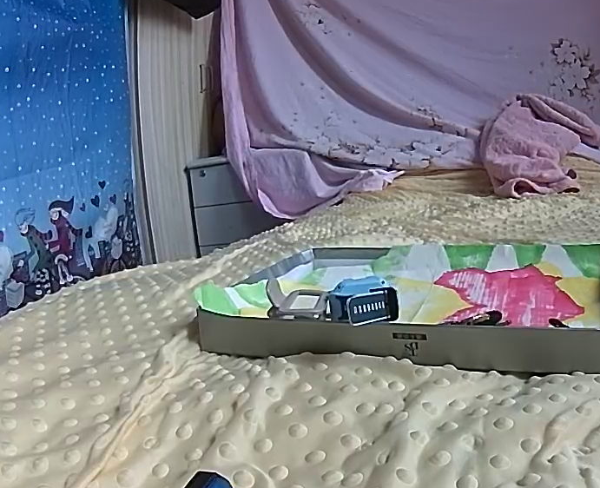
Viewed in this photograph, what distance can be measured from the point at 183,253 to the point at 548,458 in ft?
5.153

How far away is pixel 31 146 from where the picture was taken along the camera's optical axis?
1.060 metres

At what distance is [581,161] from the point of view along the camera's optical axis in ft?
4.101

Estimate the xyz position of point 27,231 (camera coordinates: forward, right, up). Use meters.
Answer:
(1.036, -0.590, 0.047)

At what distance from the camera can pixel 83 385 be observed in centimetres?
35.7

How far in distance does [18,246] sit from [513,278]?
0.953 meters

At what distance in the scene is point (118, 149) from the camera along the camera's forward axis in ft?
4.375

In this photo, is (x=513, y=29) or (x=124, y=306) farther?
(x=513, y=29)

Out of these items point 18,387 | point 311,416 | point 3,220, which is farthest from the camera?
point 3,220

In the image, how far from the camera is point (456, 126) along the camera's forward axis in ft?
5.006

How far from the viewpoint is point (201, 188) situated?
1.721 m

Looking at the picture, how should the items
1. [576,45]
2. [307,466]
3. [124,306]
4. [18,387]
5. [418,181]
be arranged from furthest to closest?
[576,45]
[418,181]
[124,306]
[18,387]
[307,466]

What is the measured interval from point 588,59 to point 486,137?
1.894ft

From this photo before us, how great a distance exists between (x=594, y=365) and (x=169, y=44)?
1636 millimetres

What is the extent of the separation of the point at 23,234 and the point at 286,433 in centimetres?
95.4

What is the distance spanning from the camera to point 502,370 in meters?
0.332

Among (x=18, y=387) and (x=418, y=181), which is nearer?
(x=18, y=387)

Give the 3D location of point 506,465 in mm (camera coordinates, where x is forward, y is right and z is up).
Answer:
(225, 96, -106)

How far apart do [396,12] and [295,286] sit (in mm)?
1494

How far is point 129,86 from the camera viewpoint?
56.47 inches

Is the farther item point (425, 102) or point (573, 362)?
point (425, 102)

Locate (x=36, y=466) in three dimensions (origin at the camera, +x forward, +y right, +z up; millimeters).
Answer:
(269, -164, -118)

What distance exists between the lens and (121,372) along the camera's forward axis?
1.262ft
